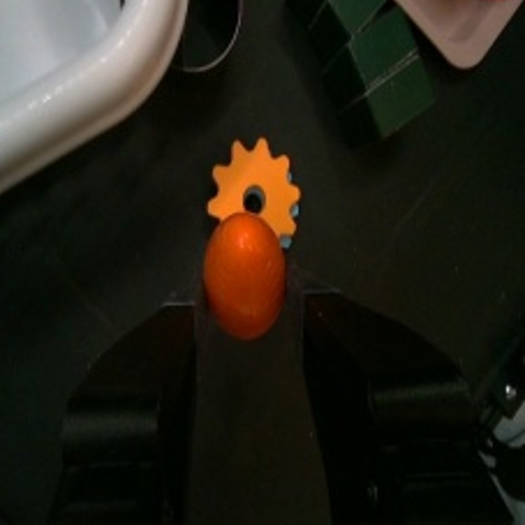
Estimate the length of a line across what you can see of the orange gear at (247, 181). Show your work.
Real size ≈ 4.5 cm
Edges: (216, 169), (296, 200)
Size in the image = sqrt((296 - 216)^2 + (200 - 169)^2) = 86 px
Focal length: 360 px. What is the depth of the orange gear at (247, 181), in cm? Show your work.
Depth = focal length * real size / size in the image = 360 * 4.5 / 86 = 18.8 cm
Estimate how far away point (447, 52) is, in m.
0.21
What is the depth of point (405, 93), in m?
0.18
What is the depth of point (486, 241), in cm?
22.5
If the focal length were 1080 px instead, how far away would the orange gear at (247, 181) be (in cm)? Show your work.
Depth = focal length * real size / size in the image = 1080 * 4.5 / 86 = 56.5 cm
